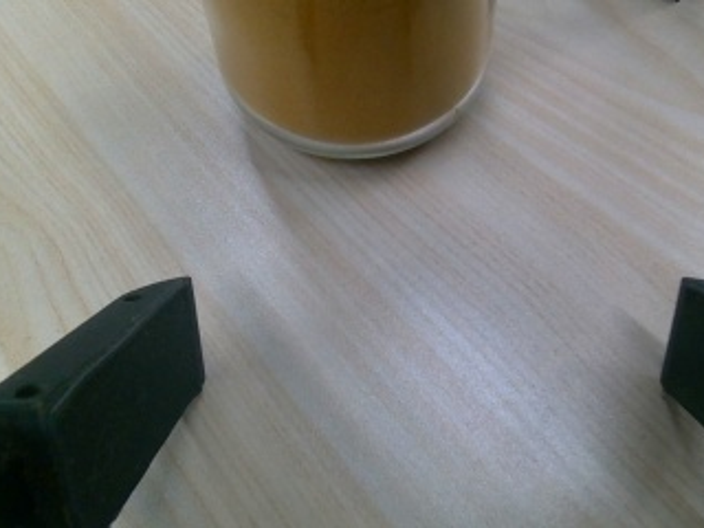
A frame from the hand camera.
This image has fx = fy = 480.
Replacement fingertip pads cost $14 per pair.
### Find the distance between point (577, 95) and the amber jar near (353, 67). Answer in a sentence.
The distance is about 9.5cm.

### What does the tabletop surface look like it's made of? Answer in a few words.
Light wood or wood-effect laminate

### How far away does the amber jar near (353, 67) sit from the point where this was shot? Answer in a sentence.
Its depth is about 13.1cm.

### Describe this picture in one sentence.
Two dark gripper fingers are open above a pale wood-grain surface, with the lower part of a brownish-yellow cylindrical container standing at the top of the view.

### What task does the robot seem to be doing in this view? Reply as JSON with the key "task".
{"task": "approaching a round container, perhaps to grasp it"}

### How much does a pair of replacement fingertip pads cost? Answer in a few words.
$14

